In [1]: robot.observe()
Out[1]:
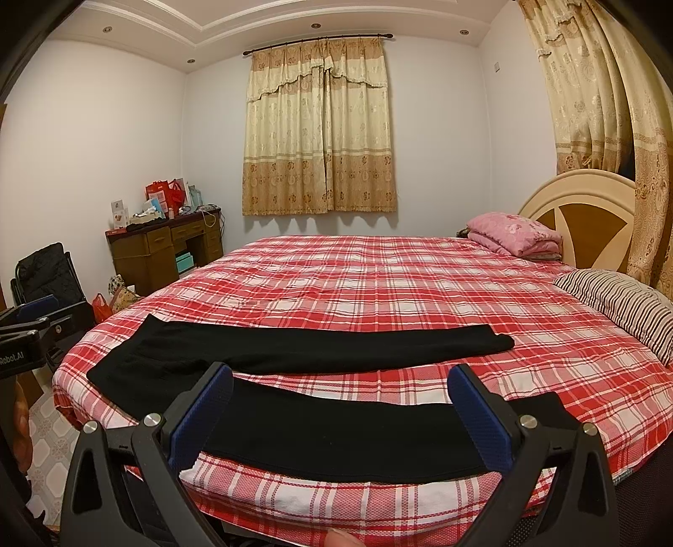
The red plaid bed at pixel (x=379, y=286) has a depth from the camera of 0.80 metres.
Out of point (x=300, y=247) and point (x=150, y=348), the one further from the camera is point (x=300, y=247).
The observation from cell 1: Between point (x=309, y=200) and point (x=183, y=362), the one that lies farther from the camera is point (x=309, y=200).
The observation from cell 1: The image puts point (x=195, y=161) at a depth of 2.39 metres.
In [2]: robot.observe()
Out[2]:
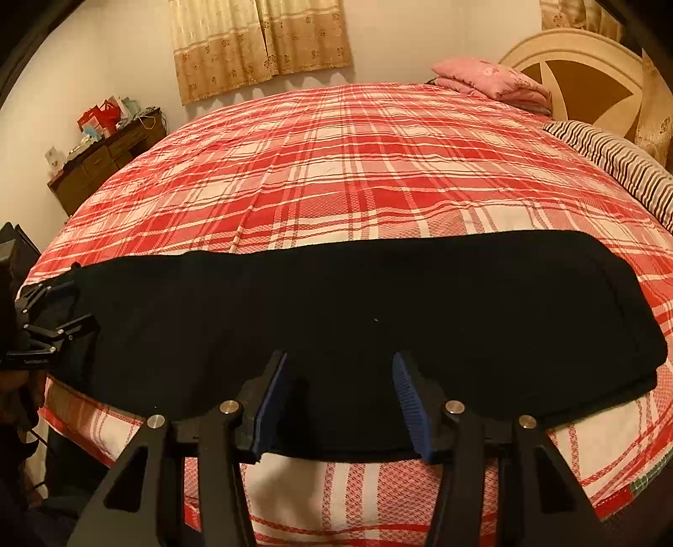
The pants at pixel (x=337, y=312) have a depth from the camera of 0.15 metres.
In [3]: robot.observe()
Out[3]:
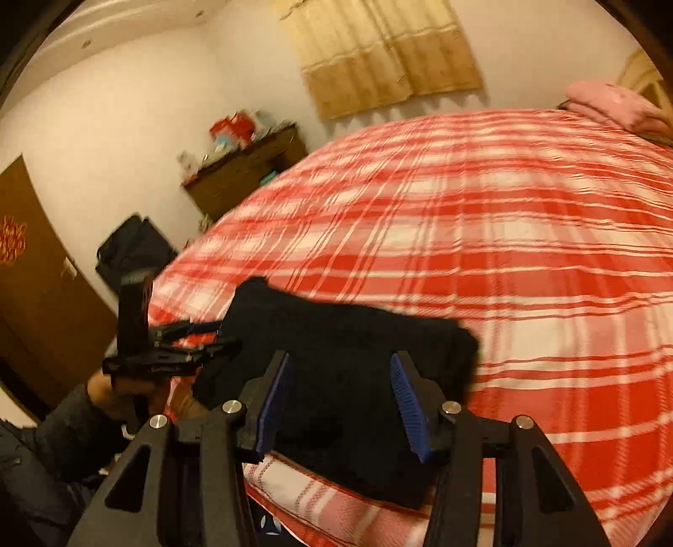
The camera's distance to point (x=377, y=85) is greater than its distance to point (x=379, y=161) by 1.02 metres.
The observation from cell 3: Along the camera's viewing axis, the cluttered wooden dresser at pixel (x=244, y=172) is 1.84 metres out.
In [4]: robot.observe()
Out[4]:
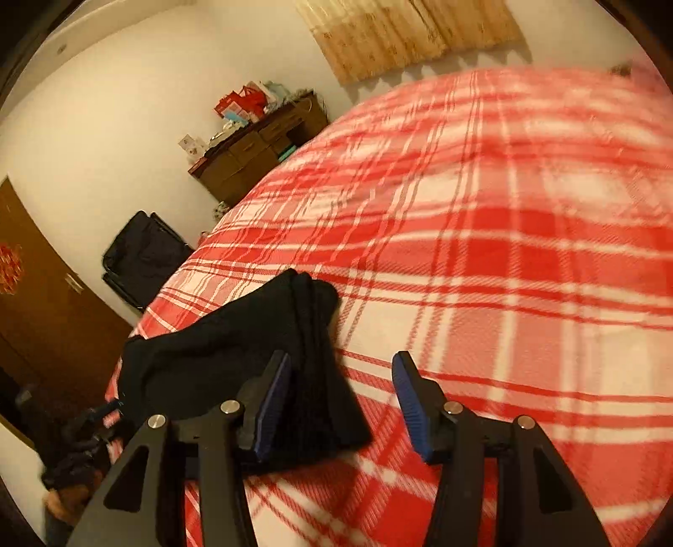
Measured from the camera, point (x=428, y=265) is 0.18 metres away.
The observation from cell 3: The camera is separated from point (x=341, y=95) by 1.86 metres.
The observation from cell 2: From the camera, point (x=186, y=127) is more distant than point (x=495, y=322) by 0.78 metres.
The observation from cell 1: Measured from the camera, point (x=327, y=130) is 2.10 metres away.
